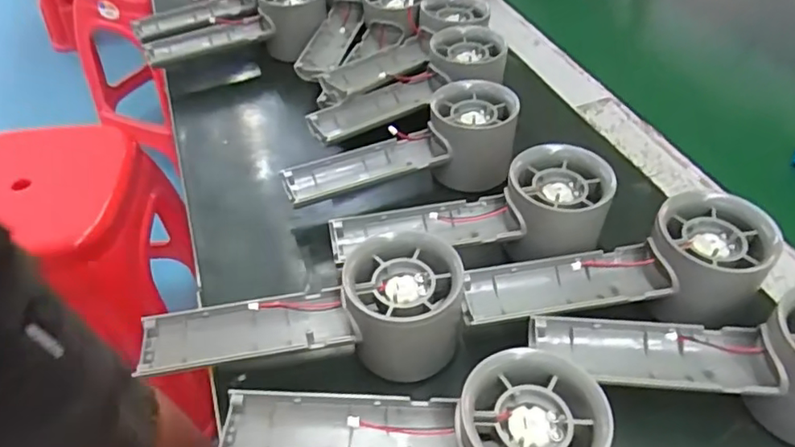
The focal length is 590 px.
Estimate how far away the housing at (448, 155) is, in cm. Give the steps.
Edges: (281, 172), (512, 152)
True size ≈ 15.4 cm
Apparent size = sqrt((512 - 281)^2 + (172 - 152)^2) = 232 px
Depth = focal length * true size / apparent size = 590 * 15.4 / 232 = 39.2 cm
